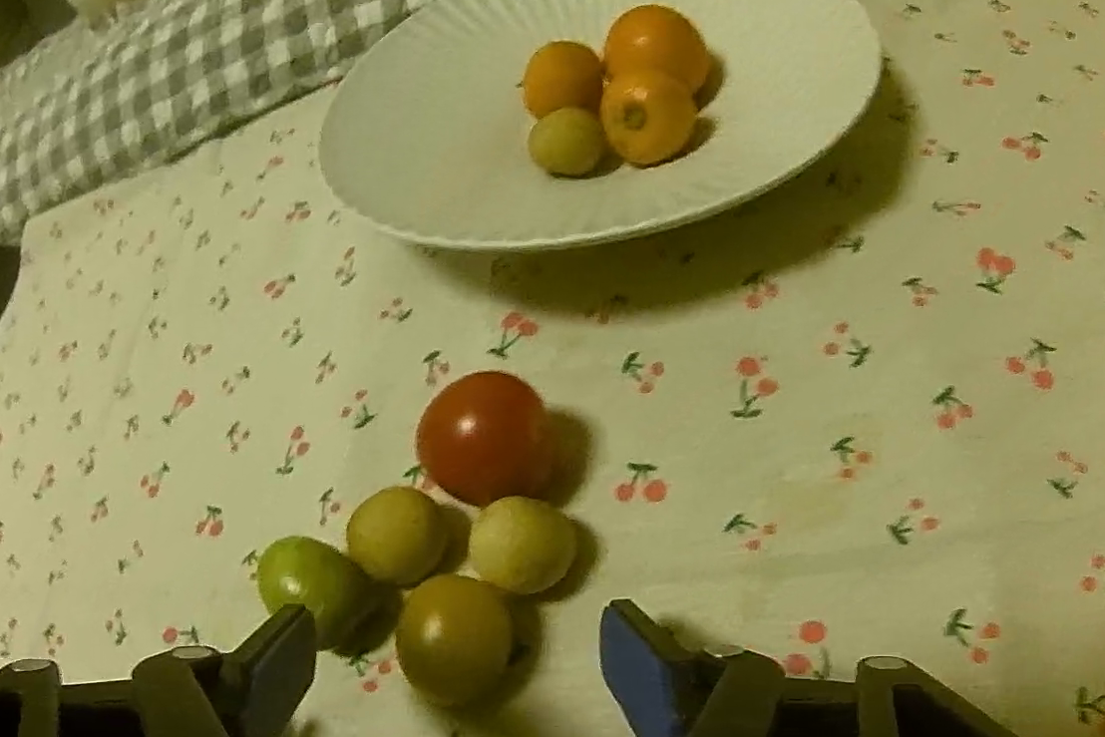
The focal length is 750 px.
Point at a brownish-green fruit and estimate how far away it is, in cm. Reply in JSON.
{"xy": [456, 637], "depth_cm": 16.2}
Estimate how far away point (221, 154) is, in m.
0.421
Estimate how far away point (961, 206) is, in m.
0.193
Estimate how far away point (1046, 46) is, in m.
0.209
